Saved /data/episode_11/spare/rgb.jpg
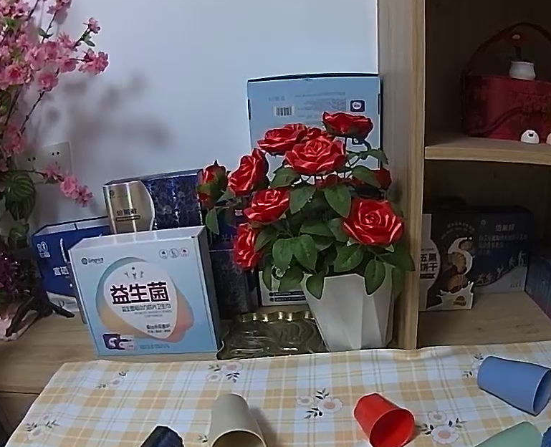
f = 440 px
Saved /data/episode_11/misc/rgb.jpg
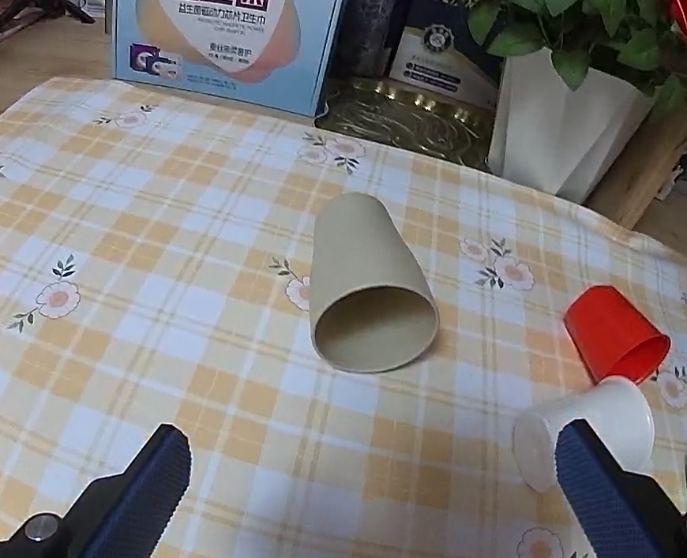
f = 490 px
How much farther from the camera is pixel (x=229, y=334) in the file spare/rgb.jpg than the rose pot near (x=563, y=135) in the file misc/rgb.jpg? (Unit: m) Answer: 0.465
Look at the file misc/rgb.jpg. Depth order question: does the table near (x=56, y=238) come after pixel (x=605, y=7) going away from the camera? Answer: Yep
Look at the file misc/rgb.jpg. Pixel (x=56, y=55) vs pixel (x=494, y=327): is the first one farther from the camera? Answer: Yep
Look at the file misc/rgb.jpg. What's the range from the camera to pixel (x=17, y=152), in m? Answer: 0.361
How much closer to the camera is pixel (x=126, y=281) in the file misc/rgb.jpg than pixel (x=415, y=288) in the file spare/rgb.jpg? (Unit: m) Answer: 0.368
